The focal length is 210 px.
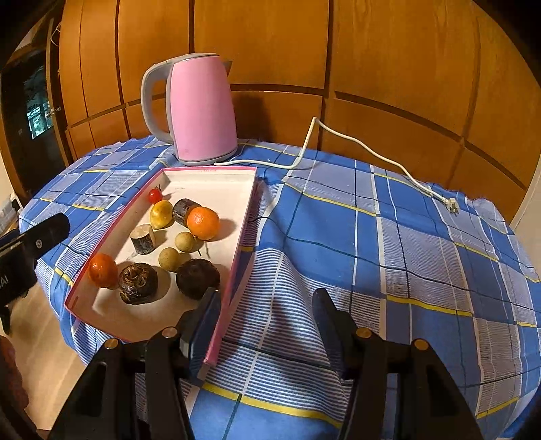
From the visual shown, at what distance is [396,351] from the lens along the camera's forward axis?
62 millimetres

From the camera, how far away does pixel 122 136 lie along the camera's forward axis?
66.4cm

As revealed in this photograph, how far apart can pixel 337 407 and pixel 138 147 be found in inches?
31.28

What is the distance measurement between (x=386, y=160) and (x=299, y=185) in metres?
0.238

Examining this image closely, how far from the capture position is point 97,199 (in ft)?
1.138

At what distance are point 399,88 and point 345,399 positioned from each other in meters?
0.563

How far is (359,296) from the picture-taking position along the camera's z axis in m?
0.206

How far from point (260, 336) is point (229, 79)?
0.573 meters

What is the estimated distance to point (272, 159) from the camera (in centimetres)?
42.7

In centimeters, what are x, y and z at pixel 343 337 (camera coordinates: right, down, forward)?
(3.1, 4.1, 7.3)

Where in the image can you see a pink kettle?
[202, 112]

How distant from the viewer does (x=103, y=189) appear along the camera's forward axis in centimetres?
37.4

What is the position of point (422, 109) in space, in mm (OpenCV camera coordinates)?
(369, -301, 318)

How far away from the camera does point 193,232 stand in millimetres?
234

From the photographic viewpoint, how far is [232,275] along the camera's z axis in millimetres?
191

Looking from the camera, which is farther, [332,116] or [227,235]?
[332,116]

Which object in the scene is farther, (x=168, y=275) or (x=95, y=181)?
(x=95, y=181)

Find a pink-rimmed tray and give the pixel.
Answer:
[231, 269]
